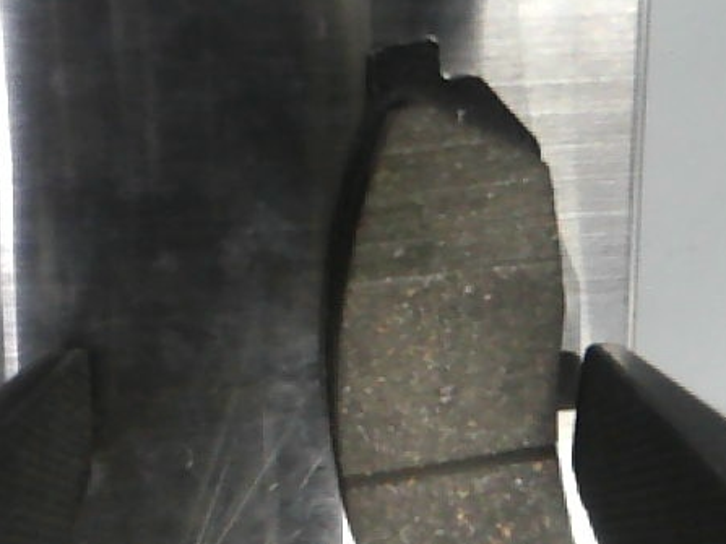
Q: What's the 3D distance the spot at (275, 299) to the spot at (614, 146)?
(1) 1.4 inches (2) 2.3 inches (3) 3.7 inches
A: (2)
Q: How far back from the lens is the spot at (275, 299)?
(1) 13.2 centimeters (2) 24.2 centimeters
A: (1)
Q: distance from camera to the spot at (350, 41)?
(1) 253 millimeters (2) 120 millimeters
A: (2)
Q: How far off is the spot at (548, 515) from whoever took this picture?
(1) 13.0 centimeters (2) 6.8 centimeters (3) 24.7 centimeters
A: (1)
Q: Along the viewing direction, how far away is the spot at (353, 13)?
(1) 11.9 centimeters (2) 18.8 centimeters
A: (1)
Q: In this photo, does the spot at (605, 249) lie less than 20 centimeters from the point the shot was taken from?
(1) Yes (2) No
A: (1)
